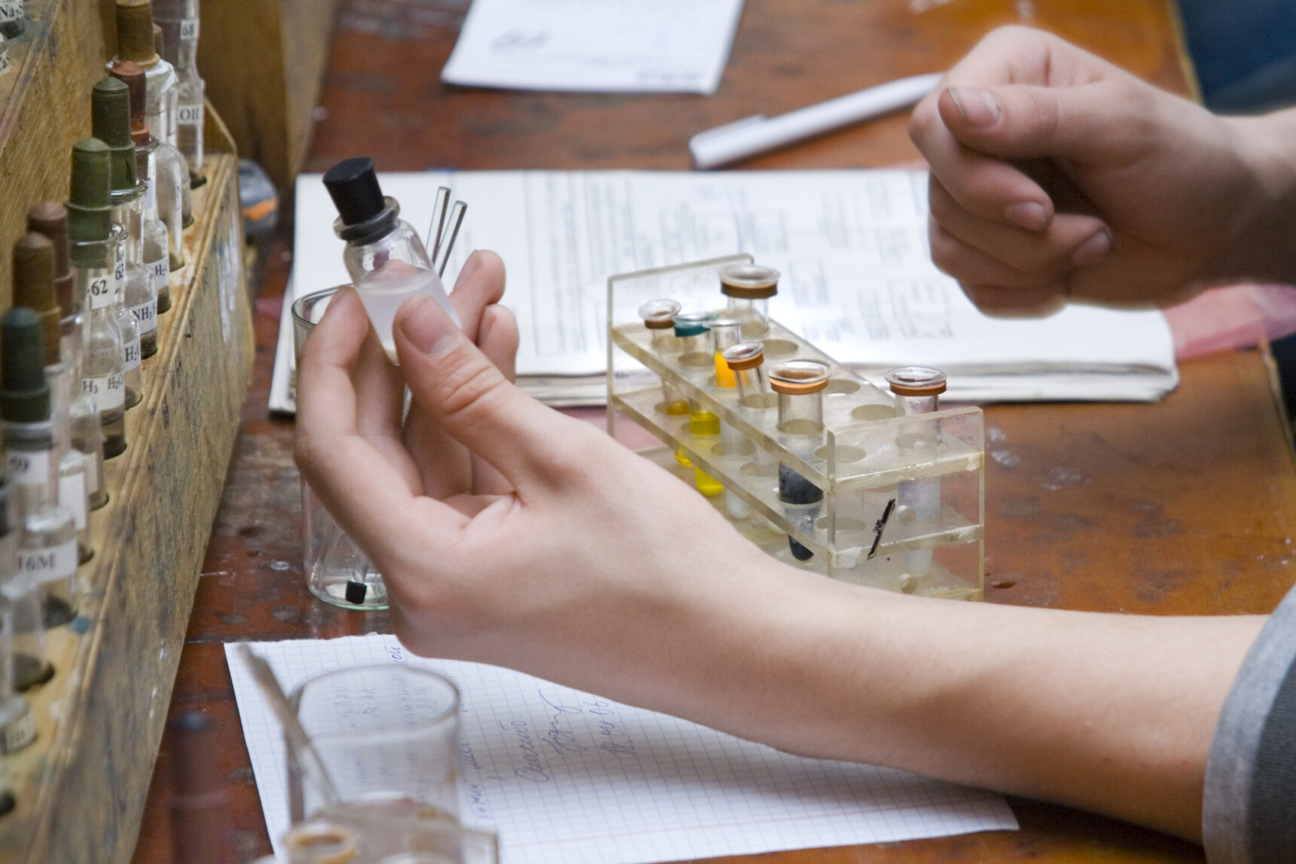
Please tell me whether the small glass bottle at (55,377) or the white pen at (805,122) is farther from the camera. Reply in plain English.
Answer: In this photo, of the small glass bottle at (55,377) and the white pen at (805,122), the more distant one is the white pen.
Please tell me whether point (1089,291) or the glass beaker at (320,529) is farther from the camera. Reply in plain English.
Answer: In this photo, of point (1089,291) and the glass beaker at (320,529), the more distant one is point (1089,291).
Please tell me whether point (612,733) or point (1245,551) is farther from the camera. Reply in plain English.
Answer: In this photo, of point (612,733) and point (1245,551), the more distant one is point (1245,551).
